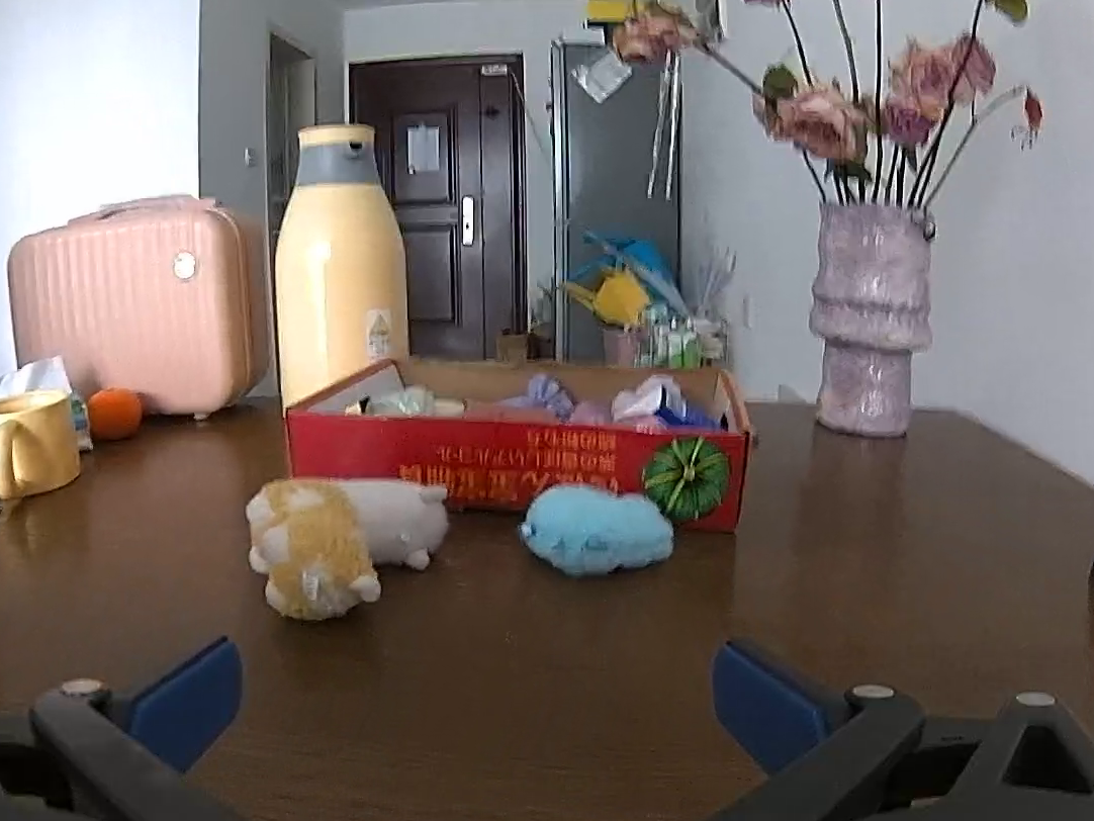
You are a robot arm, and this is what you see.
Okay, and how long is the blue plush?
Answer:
It's about 9.2 centimetres long.
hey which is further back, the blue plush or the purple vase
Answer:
That's the purple vase.
